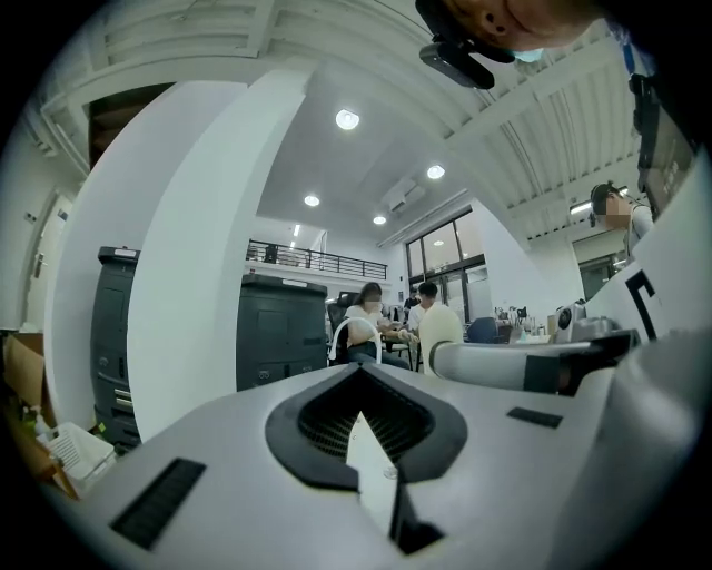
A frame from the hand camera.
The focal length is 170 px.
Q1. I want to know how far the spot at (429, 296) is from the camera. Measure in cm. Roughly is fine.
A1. 166 cm

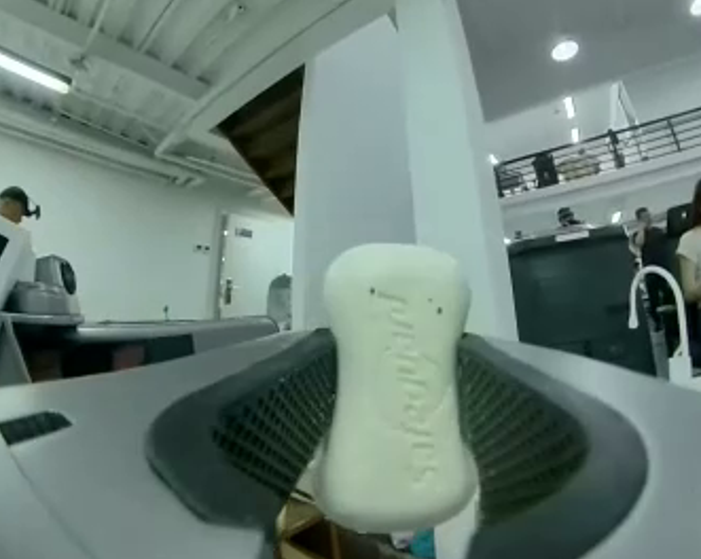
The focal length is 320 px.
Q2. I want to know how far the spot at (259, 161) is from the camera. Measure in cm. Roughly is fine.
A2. 280 cm

